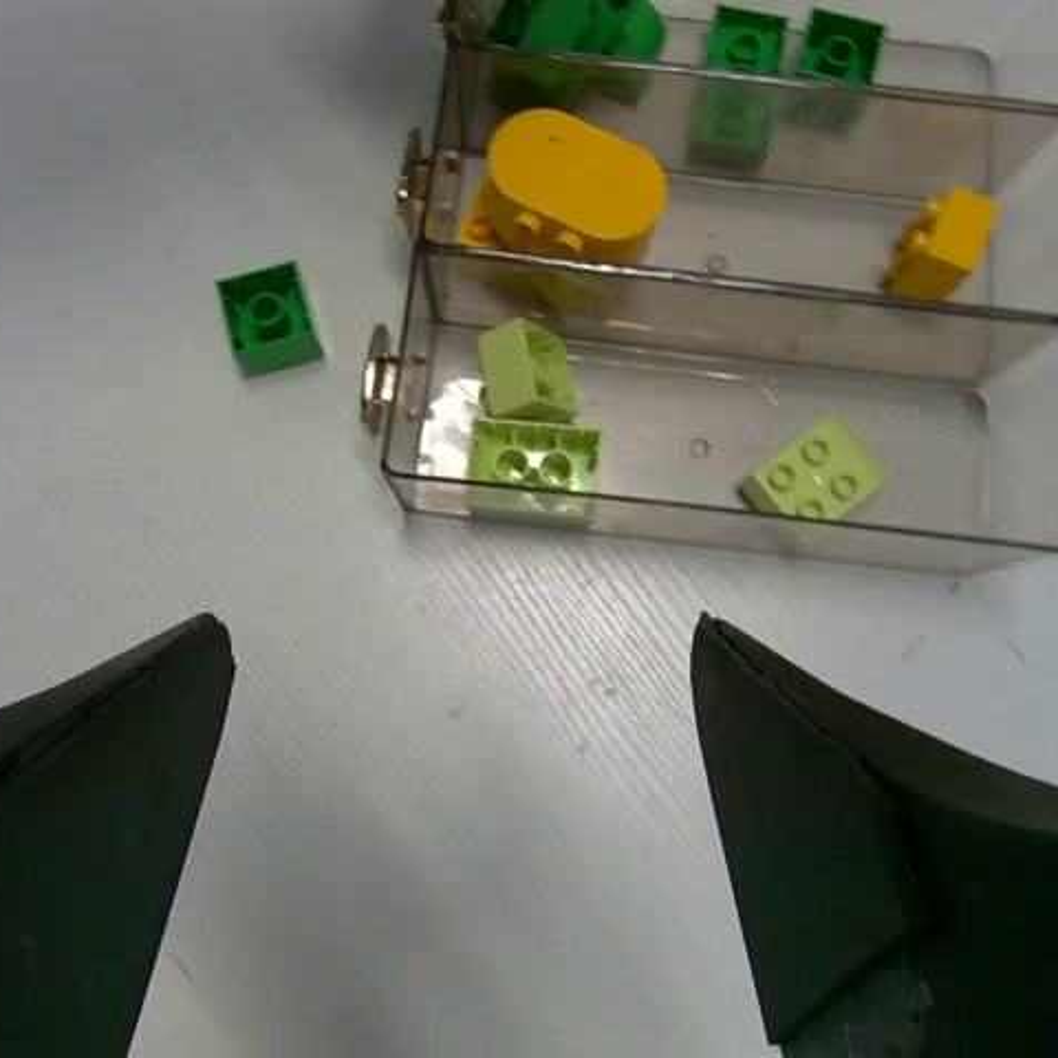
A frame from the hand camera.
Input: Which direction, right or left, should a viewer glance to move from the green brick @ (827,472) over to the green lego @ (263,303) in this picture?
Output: left
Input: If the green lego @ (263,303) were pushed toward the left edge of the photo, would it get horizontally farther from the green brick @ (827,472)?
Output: yes
